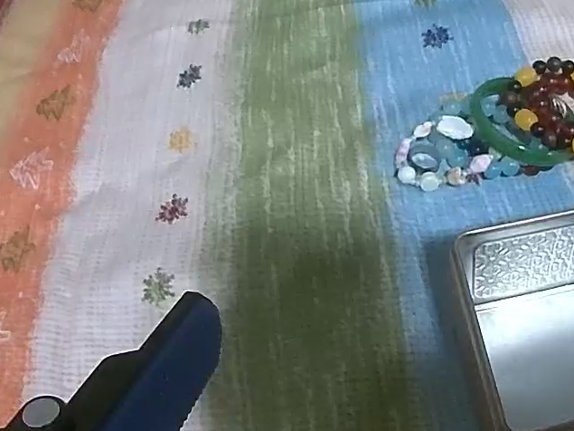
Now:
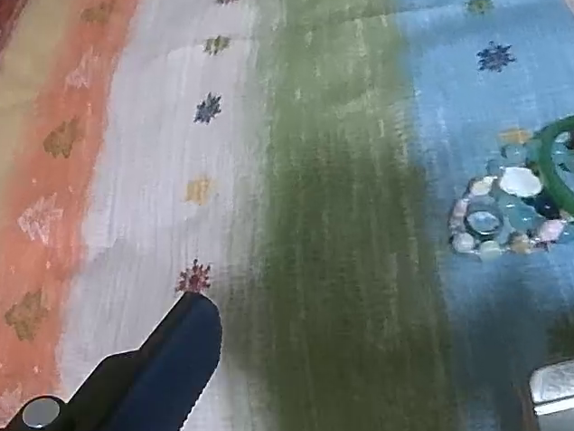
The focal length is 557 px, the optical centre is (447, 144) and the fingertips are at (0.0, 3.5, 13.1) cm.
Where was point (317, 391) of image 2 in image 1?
[280, 295]
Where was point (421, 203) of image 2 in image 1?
[371, 146]
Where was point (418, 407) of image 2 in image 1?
[368, 306]
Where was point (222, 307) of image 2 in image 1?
[199, 233]
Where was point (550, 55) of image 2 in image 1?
[482, 36]
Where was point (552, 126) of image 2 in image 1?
[483, 87]
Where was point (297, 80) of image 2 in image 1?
[268, 55]
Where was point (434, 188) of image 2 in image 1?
[383, 135]
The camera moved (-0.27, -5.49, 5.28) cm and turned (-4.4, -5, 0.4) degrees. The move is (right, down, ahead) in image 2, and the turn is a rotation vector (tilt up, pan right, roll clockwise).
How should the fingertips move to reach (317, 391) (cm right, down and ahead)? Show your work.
Same point in image 1: (280, 295)
Lens distortion: too large to triangulate
Depth by eye: about 23.0 cm
Right of the camera: about -5.9 cm
Down from the camera: about 11.2 cm
From the fingertips = (right, down, depth) - fingertips = (-5.9, 11.2, 23.0) - (0.0, 3.5, 13.1) = (-5.9, 7.7, 9.9) cm
If I closed now, would that point be between the fingertips? no
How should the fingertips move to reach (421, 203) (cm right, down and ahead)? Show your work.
Same point in image 1: (371, 146)
Lens distortion: small
With the camera's turn undone = (371, 146) rotated by (4.4, 5, -0.4) degrees = (420, 104)
Parallax in y = 104 - 203 = -99 px
Pixels from centre = 104 - 144 = -40 px
Depth = (focal length * move down - pixels from centre * move ahead) / parallax = (557 * (-5.49) - (-40) * 5.28) / (-99) = (-3057.93 - (-211.2)) / (-99) = -2846.73 / (-99) = 28.8 cm
Right of the camera = (x - centre x) * depth / focal length = (421 - 447) * 28.8 / 557 = -1.3 cm
Down from the camera = (y - centre y) * depth / focal length = (203 - 144) * 28.8 / 557 = 3.1 cm
From the fingertips = (right, down, depth) - fingertips = (-1.3, 3.1, 28.8) - (0.0, 3.5, 13.1) = (-1.3, -0.4, 15.7) cm
If I closed now, would that point be between the fingertips? no
